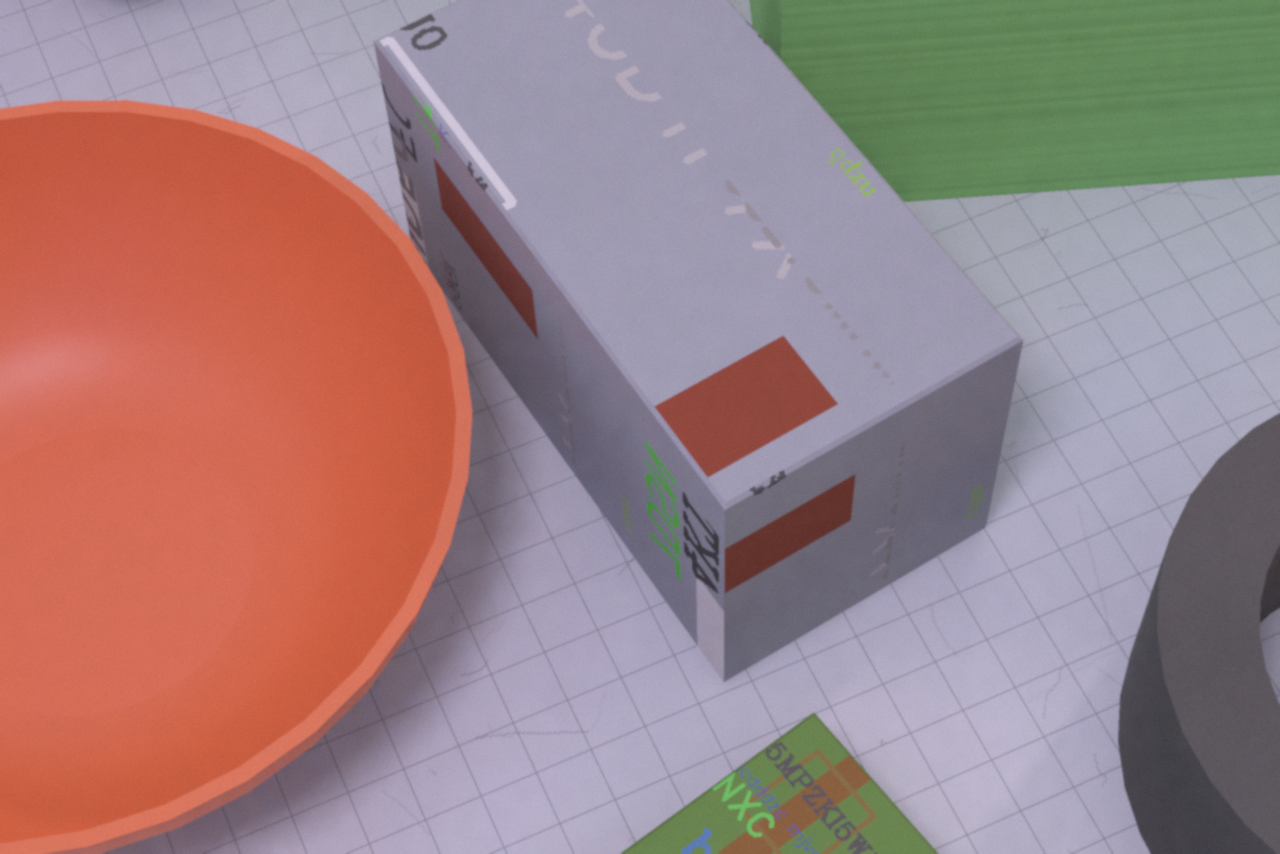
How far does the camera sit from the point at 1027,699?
0.468 m

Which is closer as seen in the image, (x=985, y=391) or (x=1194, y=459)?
(x=985, y=391)

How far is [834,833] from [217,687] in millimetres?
127

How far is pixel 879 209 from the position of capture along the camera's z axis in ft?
1.451

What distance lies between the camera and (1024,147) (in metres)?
0.517

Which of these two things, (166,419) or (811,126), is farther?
(166,419)

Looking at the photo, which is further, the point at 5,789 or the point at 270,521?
the point at 270,521

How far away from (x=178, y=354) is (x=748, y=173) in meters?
0.135

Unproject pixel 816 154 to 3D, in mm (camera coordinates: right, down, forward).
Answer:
(33, -52, 449)

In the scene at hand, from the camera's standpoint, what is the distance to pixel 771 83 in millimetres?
458

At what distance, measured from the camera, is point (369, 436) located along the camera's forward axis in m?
0.480

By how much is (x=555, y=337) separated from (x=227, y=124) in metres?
0.084

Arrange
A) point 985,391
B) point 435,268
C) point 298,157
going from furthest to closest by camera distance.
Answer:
1. point 435,268
2. point 298,157
3. point 985,391

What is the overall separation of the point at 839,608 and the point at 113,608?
146mm

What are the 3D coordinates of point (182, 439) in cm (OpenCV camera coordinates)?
(-9.6, 0.3, 49.9)

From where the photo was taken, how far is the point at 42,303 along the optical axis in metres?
0.503

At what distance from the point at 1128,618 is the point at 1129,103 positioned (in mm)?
112

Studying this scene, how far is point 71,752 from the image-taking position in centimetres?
46.2

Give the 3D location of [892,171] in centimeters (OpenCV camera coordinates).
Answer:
(5.5, -5.6, 52.1)

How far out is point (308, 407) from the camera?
1.616 ft

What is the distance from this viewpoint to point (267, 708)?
1.500ft

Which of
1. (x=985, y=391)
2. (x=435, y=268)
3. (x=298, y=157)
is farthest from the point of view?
(x=435, y=268)

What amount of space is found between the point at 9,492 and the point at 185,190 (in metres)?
0.073
